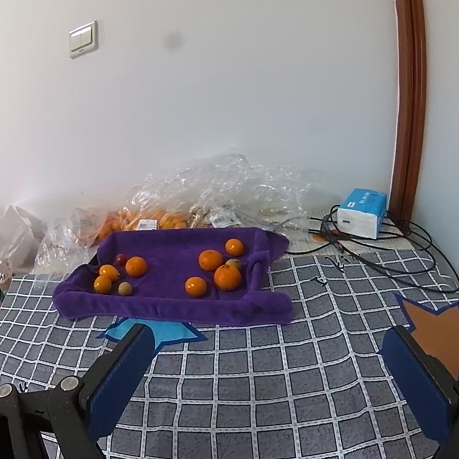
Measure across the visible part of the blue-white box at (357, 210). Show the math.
True size ≈ 9.5 cm
Endpoints: (339, 206), (383, 217)
Size in pixels = √((383 - 339)² + (217 - 206)²) = 45 px
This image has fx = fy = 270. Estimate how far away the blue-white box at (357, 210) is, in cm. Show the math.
Depth = focal length · true size / size in pixels = 270 · 9.5 / 45 = 57.0 cm
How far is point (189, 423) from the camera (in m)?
0.239
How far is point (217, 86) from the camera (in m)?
0.522
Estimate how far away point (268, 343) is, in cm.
33.8
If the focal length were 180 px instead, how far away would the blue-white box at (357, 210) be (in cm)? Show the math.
Depth = focal length · true size / size in pixels = 180 · 9.5 / 45 = 38.0 cm
